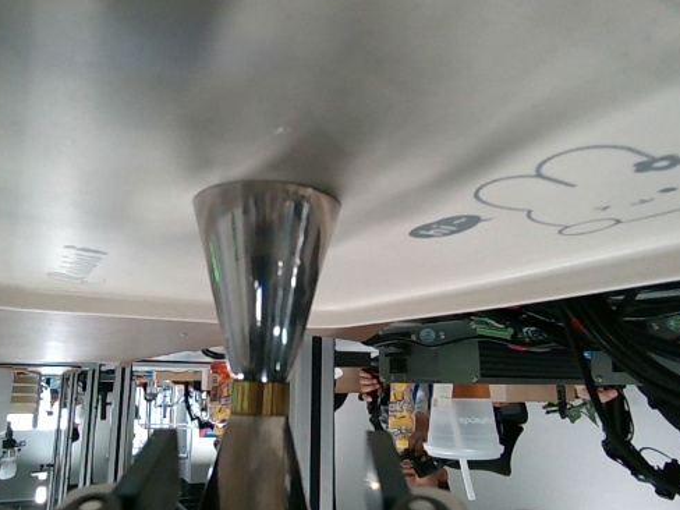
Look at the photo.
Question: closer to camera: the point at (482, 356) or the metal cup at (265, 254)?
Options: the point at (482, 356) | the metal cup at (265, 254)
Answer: the metal cup at (265, 254)

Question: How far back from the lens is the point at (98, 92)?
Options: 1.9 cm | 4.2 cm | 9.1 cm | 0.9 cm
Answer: 9.1 cm

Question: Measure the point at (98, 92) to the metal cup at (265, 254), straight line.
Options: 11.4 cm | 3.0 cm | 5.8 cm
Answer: 5.8 cm

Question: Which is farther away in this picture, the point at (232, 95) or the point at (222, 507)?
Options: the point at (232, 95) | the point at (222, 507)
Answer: the point at (222, 507)

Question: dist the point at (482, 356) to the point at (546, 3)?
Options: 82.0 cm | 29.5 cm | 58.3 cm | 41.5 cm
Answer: 41.5 cm

